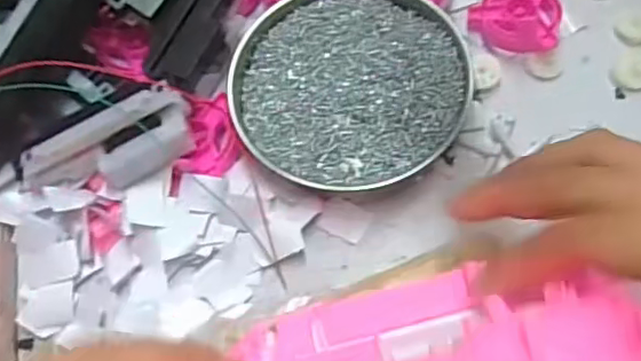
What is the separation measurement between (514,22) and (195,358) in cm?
27.4

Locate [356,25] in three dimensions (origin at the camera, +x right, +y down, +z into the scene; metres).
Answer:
(0.022, -0.095, 0.406)

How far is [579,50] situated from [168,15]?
248 millimetres

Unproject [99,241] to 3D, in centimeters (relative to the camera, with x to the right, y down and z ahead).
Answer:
(-12.3, 3.4, 37.8)

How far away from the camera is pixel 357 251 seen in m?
0.371

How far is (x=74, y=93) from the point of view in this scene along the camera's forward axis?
39.6 centimetres

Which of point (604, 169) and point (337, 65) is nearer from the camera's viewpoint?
point (604, 169)

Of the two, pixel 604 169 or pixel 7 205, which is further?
pixel 7 205

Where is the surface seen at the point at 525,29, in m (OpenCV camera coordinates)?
(0.118, -0.087, 0.376)

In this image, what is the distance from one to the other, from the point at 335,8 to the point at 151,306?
20.6 cm

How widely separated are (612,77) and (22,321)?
362mm

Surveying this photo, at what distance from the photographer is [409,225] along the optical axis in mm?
372

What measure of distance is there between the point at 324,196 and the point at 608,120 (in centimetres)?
16.8

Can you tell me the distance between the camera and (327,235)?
1.228 feet

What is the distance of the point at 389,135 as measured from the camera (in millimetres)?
382

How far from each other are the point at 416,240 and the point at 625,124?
137mm

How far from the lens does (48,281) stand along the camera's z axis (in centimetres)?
37.7

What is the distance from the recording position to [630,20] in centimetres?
39.7

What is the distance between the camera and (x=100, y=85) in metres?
0.388

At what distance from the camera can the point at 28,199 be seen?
1.273 feet
